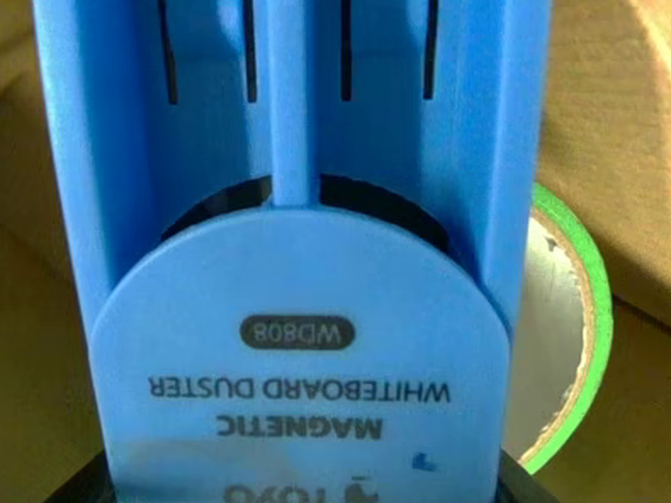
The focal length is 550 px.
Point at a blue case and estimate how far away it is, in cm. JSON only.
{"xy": [289, 77], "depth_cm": 5.9}
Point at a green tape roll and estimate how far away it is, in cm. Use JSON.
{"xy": [566, 316], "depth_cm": 12.3}
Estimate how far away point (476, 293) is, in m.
0.061
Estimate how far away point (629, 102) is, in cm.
9.4
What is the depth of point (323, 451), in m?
0.067
